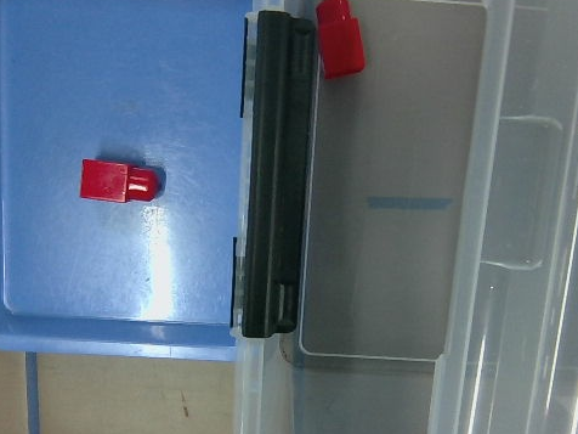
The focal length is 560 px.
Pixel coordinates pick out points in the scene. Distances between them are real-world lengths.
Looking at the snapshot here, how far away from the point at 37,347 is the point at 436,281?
0.348 metres

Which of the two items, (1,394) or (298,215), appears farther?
(1,394)

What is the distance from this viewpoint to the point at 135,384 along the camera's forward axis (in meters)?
0.499

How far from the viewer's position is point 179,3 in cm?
46.7

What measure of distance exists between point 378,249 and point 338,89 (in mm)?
140

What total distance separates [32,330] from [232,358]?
0.173 meters

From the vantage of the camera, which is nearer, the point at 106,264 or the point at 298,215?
the point at 298,215

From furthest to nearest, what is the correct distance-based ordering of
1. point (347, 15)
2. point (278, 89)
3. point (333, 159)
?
point (333, 159) → point (347, 15) → point (278, 89)

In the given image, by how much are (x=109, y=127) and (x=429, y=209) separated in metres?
0.280

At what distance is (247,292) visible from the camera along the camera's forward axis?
0.313m

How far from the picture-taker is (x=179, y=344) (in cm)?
47.7

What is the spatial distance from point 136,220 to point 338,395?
237 mm

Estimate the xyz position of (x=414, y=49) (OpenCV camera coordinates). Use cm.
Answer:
(10.4, -13.9, 47.3)

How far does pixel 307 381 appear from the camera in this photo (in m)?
0.498

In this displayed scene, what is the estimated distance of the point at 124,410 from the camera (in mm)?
501

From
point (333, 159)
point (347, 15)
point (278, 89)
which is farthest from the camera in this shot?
point (333, 159)

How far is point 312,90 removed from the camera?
0.315 meters

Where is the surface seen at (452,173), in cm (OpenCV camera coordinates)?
(14.0, -3.7, 48.3)

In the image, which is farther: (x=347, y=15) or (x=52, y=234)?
(x=52, y=234)

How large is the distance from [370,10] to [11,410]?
0.469 m

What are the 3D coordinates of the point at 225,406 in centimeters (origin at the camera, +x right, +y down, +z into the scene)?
(-5.8, 17.2, 50.2)

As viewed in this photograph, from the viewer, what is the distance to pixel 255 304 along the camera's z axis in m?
0.312

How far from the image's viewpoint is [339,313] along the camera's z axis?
493 millimetres
